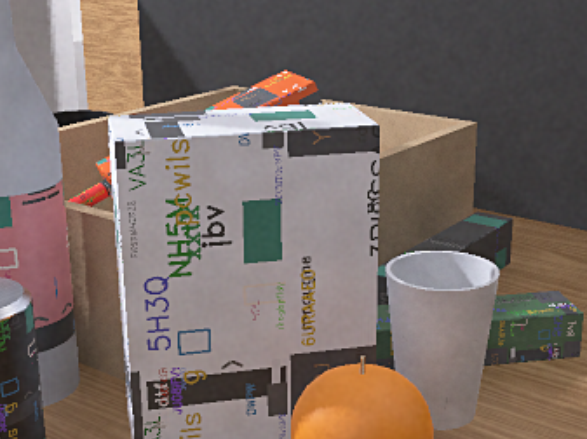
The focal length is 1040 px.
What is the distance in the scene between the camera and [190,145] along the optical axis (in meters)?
0.58

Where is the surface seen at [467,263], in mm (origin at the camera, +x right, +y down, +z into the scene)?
(115, 29, 687)

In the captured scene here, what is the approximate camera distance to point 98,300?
735 millimetres

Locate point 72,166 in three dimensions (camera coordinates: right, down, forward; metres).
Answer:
(-0.205, -0.049, 0.969)

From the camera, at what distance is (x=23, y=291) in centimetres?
57.8

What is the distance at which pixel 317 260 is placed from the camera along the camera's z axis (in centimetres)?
61.8

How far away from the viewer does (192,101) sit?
108.0cm

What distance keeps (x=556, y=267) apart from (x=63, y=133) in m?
0.47

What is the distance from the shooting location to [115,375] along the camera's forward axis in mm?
745

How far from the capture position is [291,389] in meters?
0.64

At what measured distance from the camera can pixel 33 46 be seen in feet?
4.63

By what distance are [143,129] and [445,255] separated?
0.732ft

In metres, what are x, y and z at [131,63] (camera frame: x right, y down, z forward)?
(-0.433, -0.417, 2.799)

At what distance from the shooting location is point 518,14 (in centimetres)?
107.7
